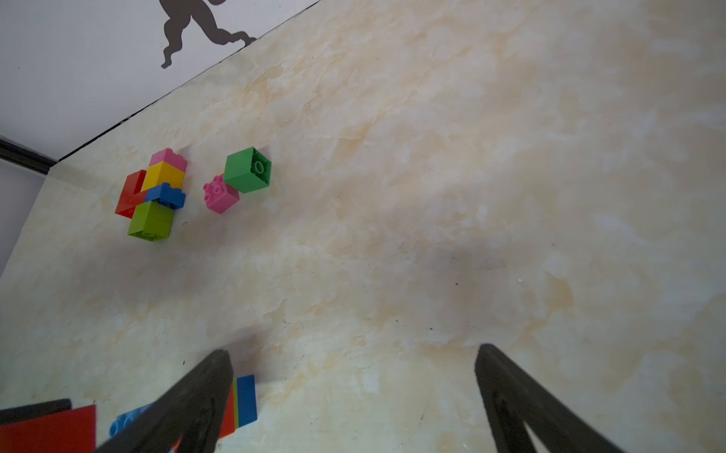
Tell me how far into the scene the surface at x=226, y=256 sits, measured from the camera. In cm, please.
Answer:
28.6
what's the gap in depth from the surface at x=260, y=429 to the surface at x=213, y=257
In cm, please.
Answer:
8.9
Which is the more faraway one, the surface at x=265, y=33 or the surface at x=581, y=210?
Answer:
surface at x=265, y=33
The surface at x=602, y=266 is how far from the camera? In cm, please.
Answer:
15.6
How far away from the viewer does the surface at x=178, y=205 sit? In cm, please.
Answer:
34.6
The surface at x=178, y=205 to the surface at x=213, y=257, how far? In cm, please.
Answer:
10.9
